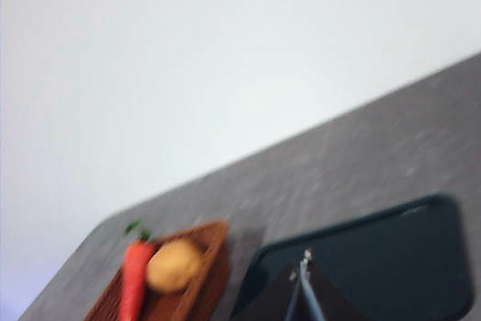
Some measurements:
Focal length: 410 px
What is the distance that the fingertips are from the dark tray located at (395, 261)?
The fingertips are 30.5 centimetres from the dark tray located at (395, 261).
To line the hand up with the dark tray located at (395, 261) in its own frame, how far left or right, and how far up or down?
To line the gripper up with the dark tray located at (395, 261) in its own frame, it should move 9.6 centimetres to the right and 14.6 centimetres down.
